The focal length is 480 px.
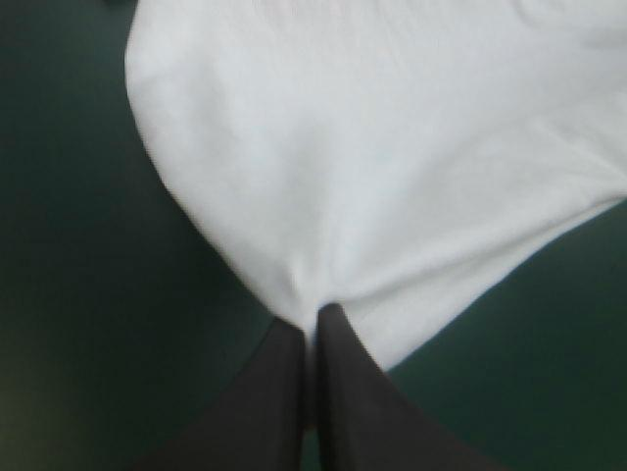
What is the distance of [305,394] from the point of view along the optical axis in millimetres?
107

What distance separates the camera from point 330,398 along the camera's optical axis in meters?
0.081

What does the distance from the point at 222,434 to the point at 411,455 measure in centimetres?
2.5

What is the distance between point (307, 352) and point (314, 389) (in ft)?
0.034

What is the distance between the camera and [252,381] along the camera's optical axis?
8.2 centimetres

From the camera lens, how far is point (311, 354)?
107 mm

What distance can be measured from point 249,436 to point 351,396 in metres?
0.018

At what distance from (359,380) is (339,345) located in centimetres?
1.2

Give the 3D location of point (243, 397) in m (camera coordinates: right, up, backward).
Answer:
(-0.010, -0.030, -0.077)

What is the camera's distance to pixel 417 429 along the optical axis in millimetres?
68

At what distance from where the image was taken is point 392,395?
7.8cm

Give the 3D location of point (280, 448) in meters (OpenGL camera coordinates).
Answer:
(-0.004, -0.031, -0.063)

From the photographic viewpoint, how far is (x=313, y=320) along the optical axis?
0.107m

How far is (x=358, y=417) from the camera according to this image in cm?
7.1

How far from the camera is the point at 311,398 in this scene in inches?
4.33

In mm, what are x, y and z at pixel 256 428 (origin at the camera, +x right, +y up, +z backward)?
(-7, -30, -68)
